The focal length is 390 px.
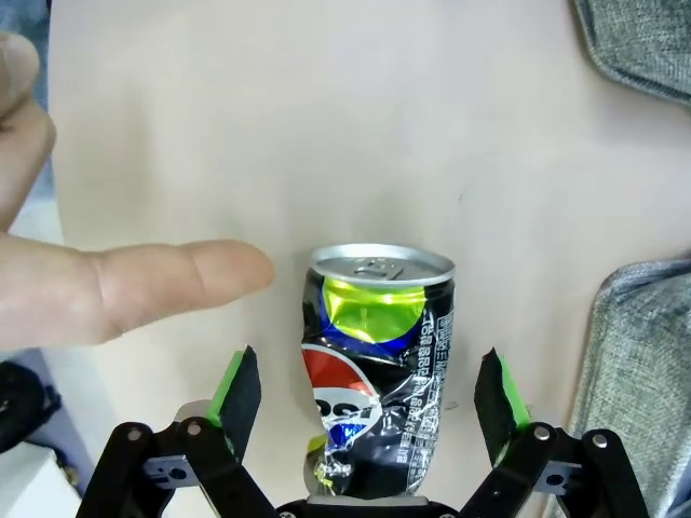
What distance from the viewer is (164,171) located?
0.159 meters

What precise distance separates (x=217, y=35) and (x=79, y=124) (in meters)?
0.077

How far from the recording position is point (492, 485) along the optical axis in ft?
0.251

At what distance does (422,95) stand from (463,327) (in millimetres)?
117

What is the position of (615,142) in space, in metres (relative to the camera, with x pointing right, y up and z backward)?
(0.160, 0.072, -0.179)

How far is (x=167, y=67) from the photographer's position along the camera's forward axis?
0.147 metres

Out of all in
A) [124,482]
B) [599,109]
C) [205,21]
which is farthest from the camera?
[599,109]

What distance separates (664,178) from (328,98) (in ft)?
0.710

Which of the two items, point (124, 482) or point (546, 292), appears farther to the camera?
point (546, 292)

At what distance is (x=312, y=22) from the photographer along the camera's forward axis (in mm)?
149

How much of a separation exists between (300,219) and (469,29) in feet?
0.402

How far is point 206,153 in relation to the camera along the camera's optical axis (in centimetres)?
16.0

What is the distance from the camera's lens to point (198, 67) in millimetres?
149

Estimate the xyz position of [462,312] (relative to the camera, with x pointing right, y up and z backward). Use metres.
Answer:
(0.064, -0.023, -0.194)

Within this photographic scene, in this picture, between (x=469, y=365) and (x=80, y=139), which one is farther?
(x=469, y=365)

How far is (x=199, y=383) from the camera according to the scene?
0.188 m

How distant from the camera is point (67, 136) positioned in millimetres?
147
